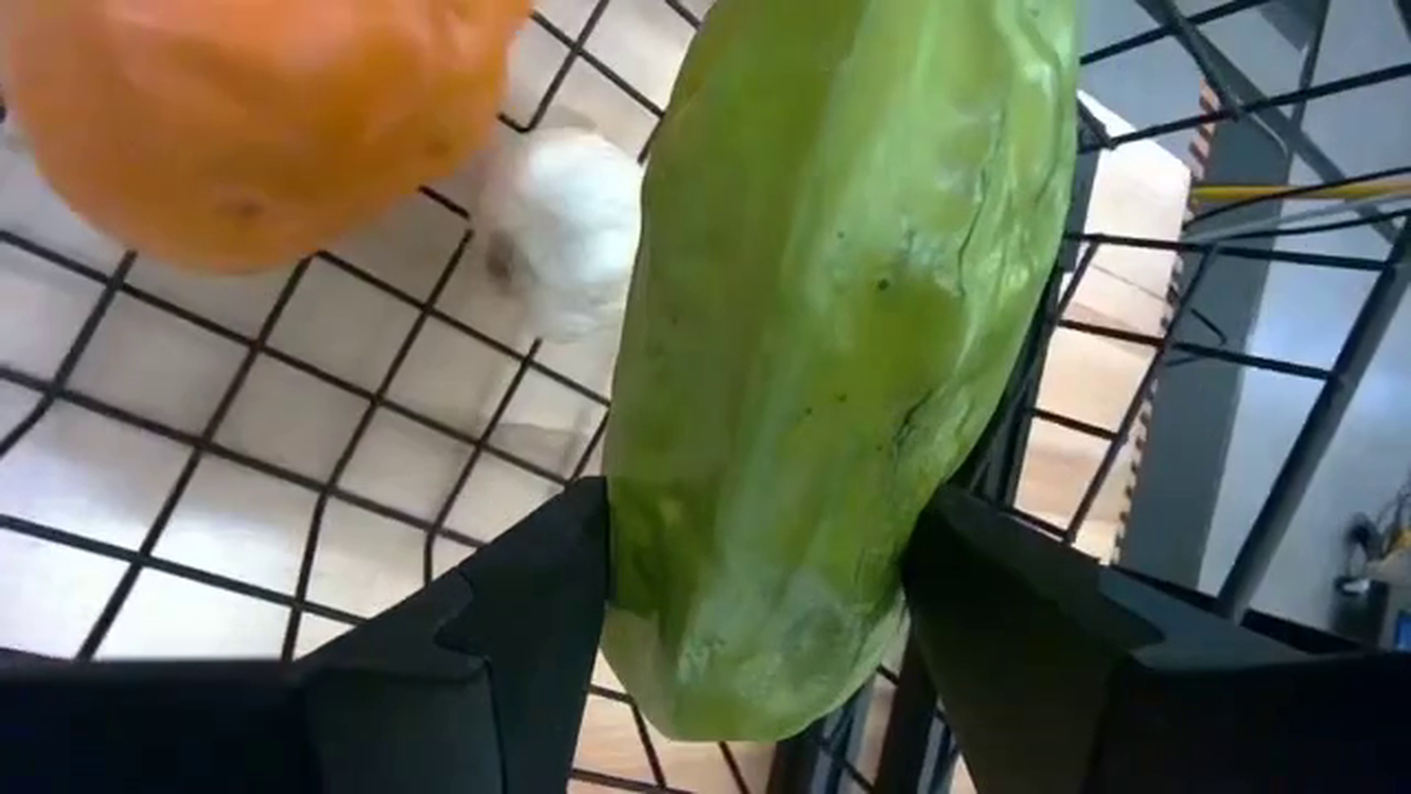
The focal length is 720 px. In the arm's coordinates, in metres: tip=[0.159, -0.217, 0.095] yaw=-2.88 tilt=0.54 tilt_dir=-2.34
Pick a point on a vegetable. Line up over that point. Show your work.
Vegetable: at (860, 173)
Spot straight below the gripper: (771, 513)
Error right in the picture ≈ -0.011 m, ignoring height (the point only appears right of the landing spot because of the viewpoint)
Error up in the picture ≈ 0.043 m
Picture right, in the arm's axes = (cos(yaw), sin(yaw)) = (cos(-2.88), sin(-2.88)) = (-0.966, -0.259)
Picture up, in the arm's axes = (-sin(yaw), cos(yaw)) = (0.259, -0.966)
Move = error right × picture right + error up × picture up = -0.011 × (-0.966, -0.259) + 0.043 × (0.259, -0.966) = (0.022, -0.039) m
Target = tip + move = (0.159, -0.217) + (0.022, -0.039) = (0.181, -0.256) m
Length of the move = √(0.022² + (-0.039)²) = 0.045 m
Lined up to begin with (within 0.02 m)? 0.045 ≥ 0.02, so no
